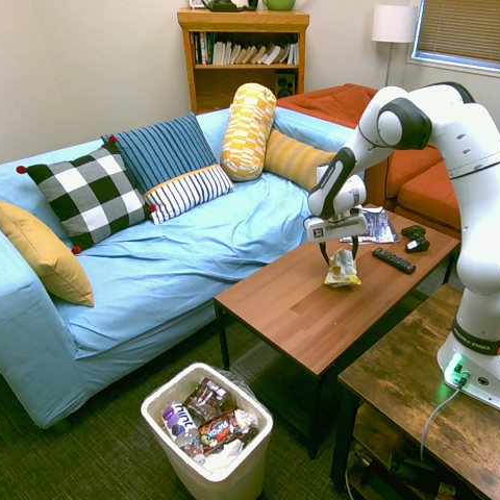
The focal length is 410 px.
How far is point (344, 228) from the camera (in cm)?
133.3
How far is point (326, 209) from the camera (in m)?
1.136
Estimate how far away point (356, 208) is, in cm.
129.3
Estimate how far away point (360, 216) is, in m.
1.310
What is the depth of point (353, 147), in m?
1.008
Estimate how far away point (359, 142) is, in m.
0.995
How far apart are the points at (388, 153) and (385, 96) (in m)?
0.144
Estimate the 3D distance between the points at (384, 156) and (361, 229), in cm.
37.1
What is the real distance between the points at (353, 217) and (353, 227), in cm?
4.2
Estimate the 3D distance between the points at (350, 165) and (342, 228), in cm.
34.8
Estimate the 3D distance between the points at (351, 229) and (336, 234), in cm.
5.0
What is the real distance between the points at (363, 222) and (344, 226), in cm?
6.1
